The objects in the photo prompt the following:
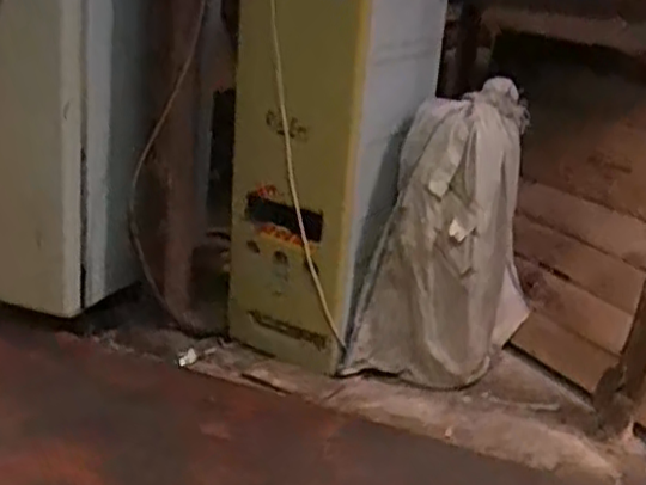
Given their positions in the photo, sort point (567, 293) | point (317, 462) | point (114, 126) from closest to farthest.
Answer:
point (317, 462), point (114, 126), point (567, 293)

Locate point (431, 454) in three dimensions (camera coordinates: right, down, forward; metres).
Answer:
(0.175, 0.343, 1.332)

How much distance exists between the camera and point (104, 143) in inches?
63.43

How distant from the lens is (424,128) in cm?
152.9

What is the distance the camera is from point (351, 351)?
168.2cm

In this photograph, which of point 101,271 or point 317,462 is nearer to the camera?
point 317,462

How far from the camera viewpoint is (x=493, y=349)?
1787mm

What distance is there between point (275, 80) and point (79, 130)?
37.0 centimetres

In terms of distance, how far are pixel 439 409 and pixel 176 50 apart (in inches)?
34.32

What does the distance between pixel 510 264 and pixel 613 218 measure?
9.77 inches

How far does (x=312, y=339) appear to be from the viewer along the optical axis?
170.9 centimetres

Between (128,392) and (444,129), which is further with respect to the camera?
(128,392)

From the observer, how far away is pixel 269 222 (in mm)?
1642

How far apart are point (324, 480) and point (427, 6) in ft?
2.801

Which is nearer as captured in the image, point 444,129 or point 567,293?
point 444,129

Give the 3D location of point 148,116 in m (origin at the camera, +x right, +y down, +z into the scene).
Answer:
(-0.346, -0.251, 1.632)

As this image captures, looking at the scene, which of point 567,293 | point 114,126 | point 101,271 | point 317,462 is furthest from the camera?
point 101,271

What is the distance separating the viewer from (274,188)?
5.181ft

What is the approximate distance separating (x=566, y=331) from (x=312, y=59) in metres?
0.852

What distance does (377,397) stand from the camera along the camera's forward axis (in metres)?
1.692

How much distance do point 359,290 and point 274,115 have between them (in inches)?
15.00

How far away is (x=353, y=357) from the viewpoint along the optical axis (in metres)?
1.704

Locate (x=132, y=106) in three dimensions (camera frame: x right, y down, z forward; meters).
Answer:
(-0.365, -0.260, 1.572)
